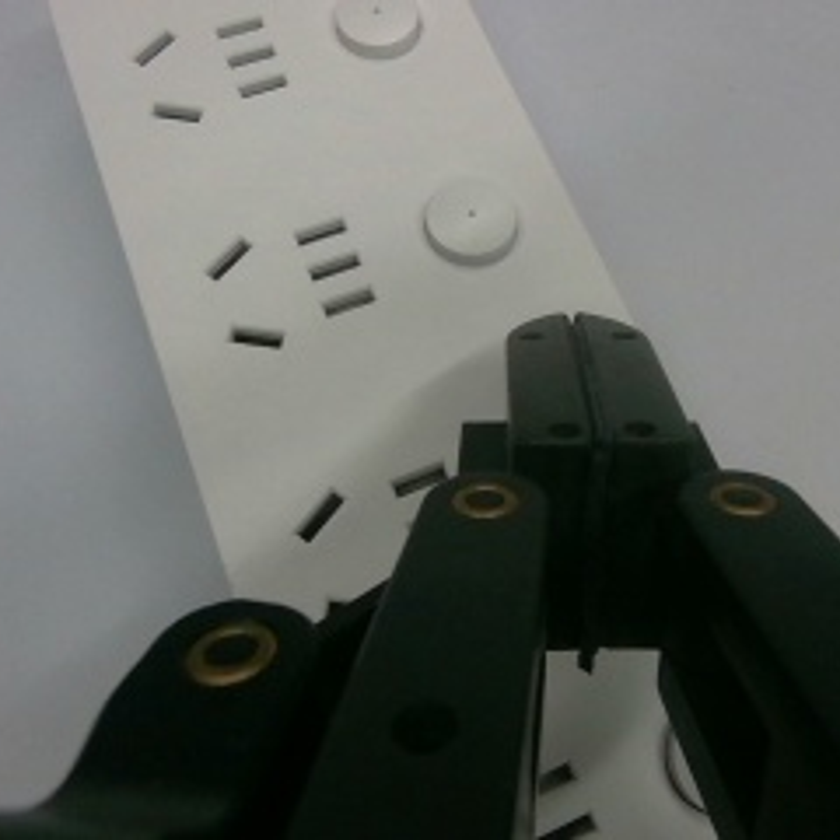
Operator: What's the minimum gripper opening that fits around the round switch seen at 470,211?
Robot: Around 0.6 inches
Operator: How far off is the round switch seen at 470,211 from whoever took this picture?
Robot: Around 4.8 inches
